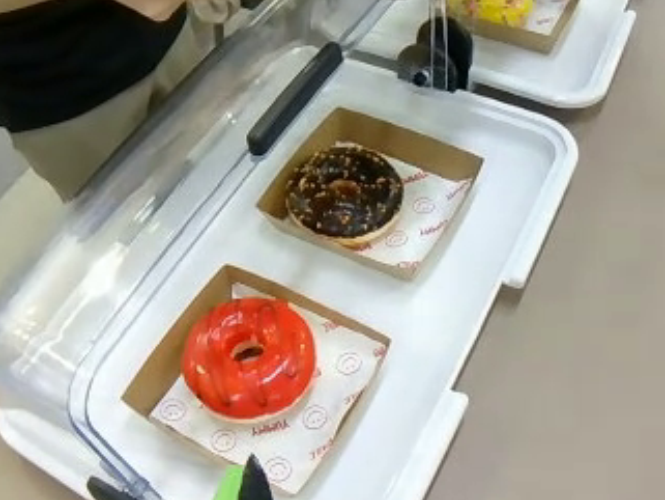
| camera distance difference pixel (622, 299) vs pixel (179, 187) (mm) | 151 |
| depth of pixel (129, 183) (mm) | 407 |
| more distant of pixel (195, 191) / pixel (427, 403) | pixel (427, 403) |
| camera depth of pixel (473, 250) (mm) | 576 |
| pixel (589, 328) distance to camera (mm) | 533 |
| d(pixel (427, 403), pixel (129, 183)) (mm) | 245 |
